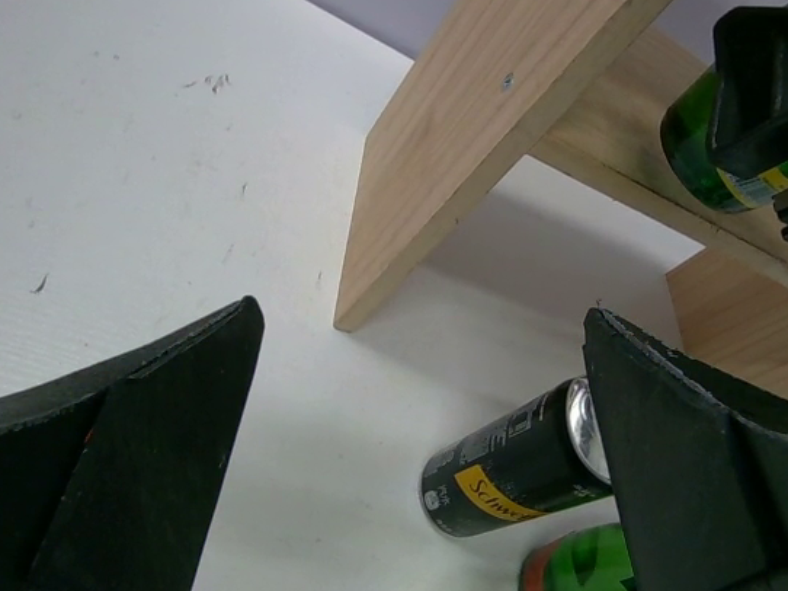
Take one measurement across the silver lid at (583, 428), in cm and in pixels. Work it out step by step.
Physical size: about 4.4 cm
Edges: (571, 379), (594, 474)
Size in pixels = sqrt((594 - 571)^2 + (474 - 379)^2) = 98 px
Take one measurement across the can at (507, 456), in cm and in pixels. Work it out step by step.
Physical size: about 5.4 cm
Edges: (497, 419), (527, 520)
Size in pixels = sqrt((527 - 497)^2 + (520 - 419)^2) = 105 px
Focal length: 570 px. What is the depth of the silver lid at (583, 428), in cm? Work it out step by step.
Depth = focal length * physical size / size in pixels = 570 * 4.4 / 98 = 25.6 cm
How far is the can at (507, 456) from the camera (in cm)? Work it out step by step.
Depth = focal length * physical size / size in pixels = 570 * 5.4 / 105 = 29.3 cm
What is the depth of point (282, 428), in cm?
33.7
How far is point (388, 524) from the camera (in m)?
0.34
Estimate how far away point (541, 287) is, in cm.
52.9
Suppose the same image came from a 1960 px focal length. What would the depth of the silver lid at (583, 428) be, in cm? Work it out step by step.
Depth = focal length * physical size / size in pixels = 1960 * 4.4 / 98 = 88.0 cm
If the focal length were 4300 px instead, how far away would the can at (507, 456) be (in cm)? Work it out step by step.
Depth = focal length * physical size / size in pixels = 4300 * 5.4 / 105 = 221.1 cm
